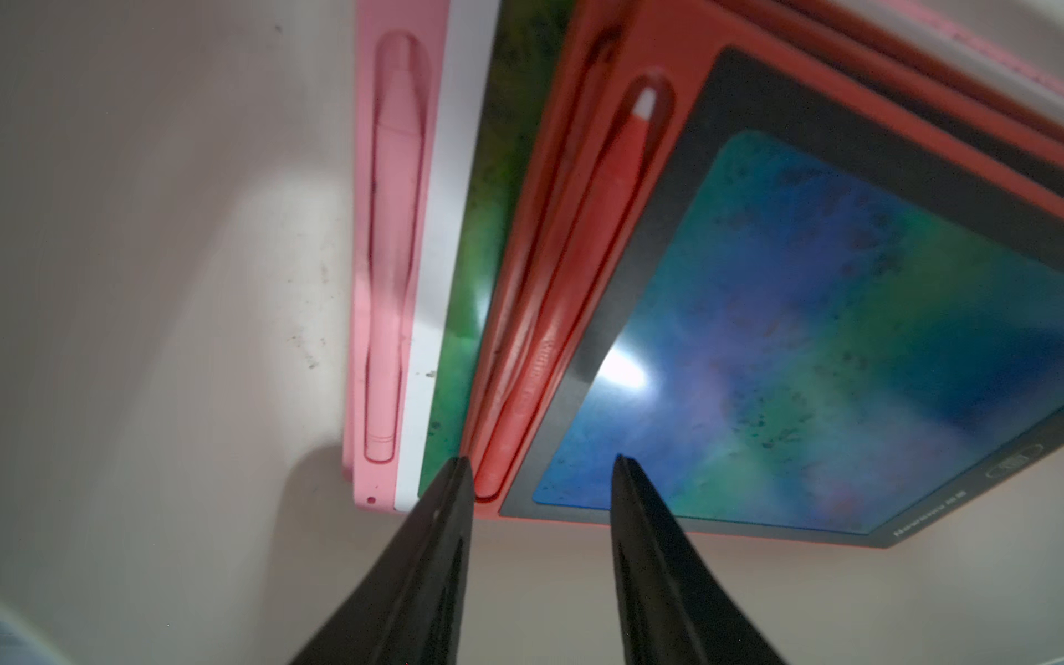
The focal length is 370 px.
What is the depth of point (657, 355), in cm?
11.2
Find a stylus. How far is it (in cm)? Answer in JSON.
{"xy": [615, 178], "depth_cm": 8.1}
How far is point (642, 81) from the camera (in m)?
0.072
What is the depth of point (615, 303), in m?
0.100
